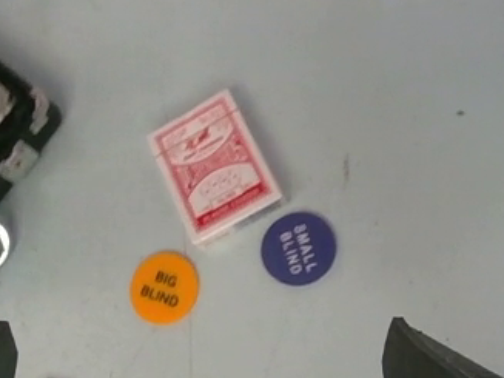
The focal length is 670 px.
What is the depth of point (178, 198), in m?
0.44
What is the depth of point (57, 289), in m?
0.48
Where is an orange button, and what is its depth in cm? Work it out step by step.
Location: (162, 289)
Edges: (164, 252), (164, 323)
Span in pixels = 323 − 252 = 71 px
Physical span ≈ 4.8 cm
Distance = focal length × physical span ÷ span in pixels = 670 × 4.8 ÷ 71 = 45.3 cm
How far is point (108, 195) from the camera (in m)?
0.48
